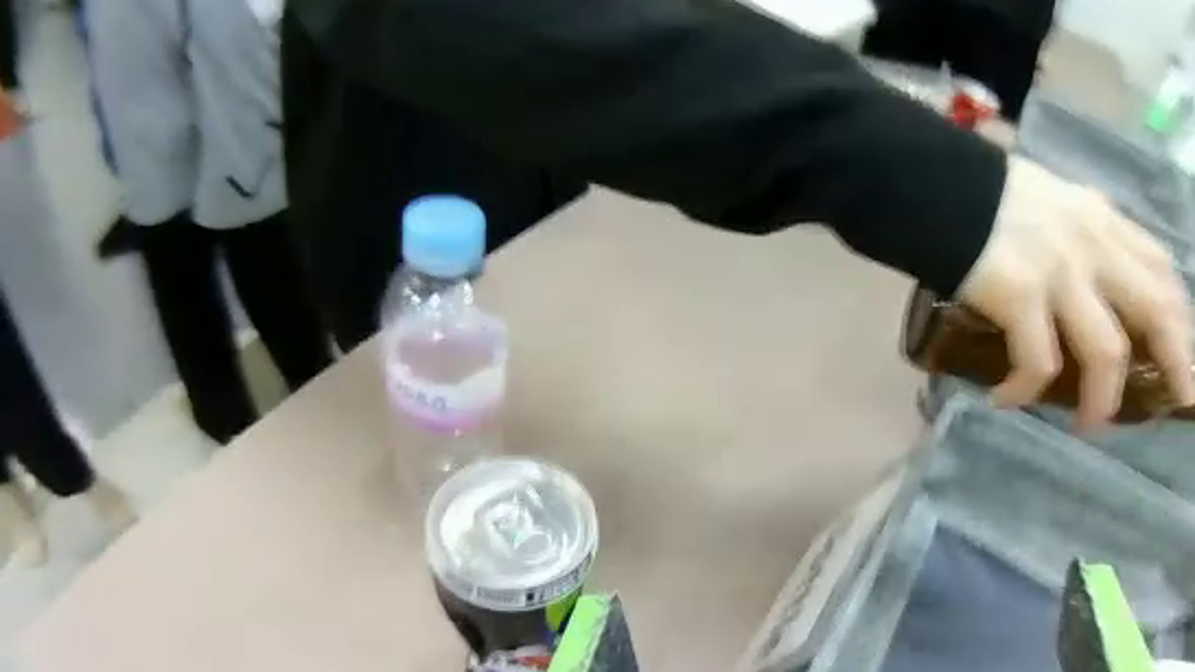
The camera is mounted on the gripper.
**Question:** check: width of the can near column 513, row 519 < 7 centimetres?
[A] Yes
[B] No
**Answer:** A

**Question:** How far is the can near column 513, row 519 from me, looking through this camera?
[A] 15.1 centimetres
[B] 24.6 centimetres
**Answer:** B

